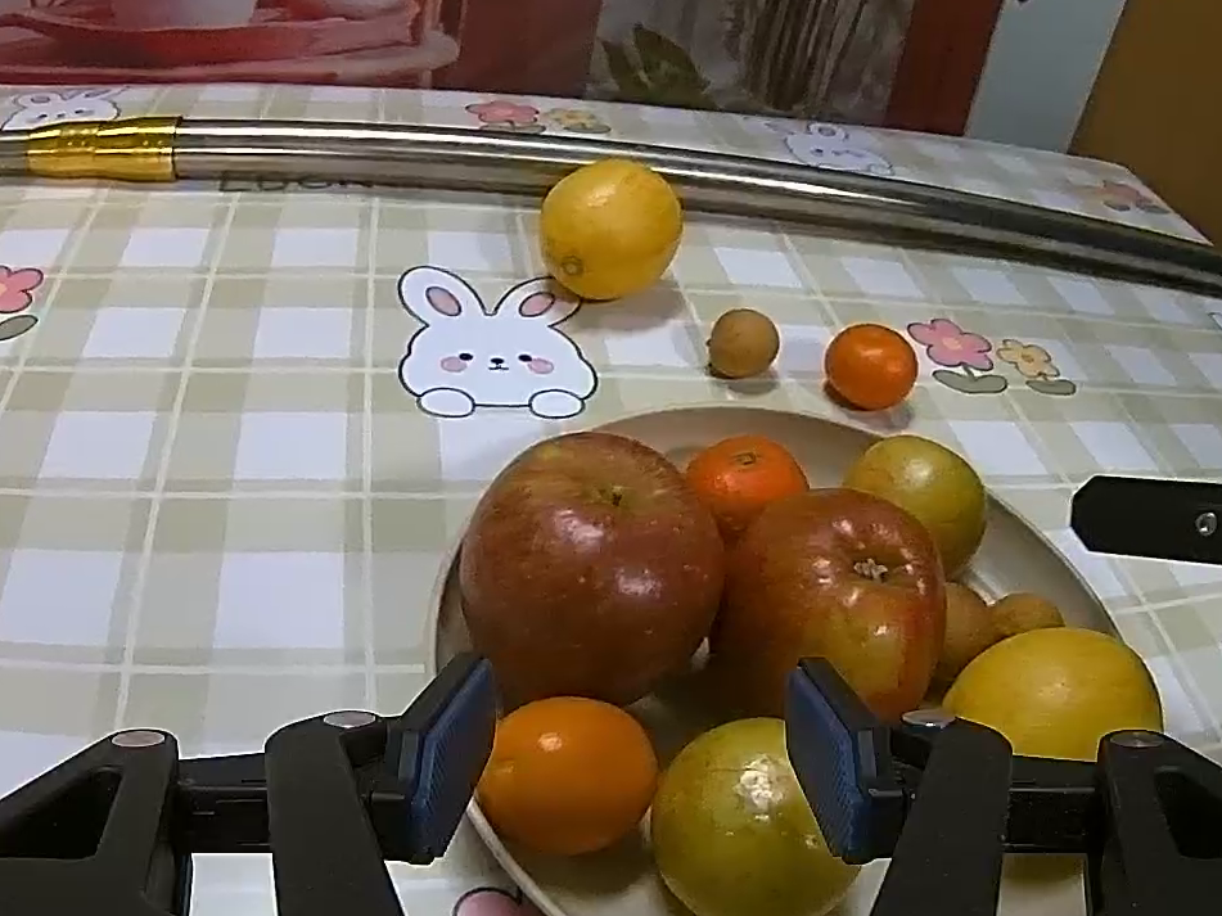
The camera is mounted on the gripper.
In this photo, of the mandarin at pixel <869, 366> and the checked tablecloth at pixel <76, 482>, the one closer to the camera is the checked tablecloth.
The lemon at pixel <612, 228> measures 6cm across.
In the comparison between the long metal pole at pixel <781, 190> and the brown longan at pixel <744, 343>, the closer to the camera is the brown longan.
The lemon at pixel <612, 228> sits 36cm from the camera.
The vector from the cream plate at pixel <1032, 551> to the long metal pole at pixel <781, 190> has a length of 24cm.
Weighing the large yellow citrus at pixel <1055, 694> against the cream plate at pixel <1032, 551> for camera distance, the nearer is the large yellow citrus.
